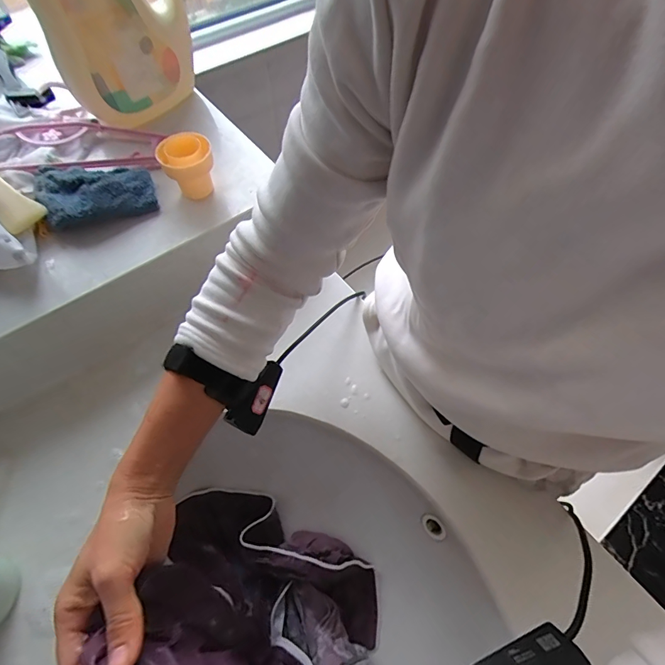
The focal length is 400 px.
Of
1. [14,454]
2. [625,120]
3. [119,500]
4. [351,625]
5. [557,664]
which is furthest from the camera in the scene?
[351,625]

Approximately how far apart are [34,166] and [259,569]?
54.6cm

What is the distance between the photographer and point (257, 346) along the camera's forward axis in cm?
34.3

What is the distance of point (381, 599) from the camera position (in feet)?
1.536

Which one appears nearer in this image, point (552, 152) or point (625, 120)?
point (625, 120)

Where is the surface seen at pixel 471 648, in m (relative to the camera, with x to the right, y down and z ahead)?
(0.139, 0.317, 0.406)

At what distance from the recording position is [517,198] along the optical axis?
0.171 metres

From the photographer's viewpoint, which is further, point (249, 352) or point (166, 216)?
point (166, 216)

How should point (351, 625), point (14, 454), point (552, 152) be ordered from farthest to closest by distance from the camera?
point (351, 625) → point (14, 454) → point (552, 152)

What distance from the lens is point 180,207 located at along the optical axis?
479 millimetres

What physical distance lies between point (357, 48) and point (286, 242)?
0.456 feet

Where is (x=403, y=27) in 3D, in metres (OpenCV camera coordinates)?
(0.029, -0.125, 0.167)

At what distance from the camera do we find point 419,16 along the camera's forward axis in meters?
0.163

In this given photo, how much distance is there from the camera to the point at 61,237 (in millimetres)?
441

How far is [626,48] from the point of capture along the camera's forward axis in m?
0.127

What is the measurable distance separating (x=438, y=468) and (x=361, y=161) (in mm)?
320

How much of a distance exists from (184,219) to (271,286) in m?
0.205

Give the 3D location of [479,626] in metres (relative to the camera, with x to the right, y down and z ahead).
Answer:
(0.145, 0.290, 0.399)

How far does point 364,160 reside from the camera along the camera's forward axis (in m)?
0.245

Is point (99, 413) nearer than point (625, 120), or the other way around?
point (625, 120)

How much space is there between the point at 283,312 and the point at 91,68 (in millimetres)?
396

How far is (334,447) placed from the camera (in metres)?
0.474

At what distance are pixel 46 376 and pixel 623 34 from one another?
1.795 feet
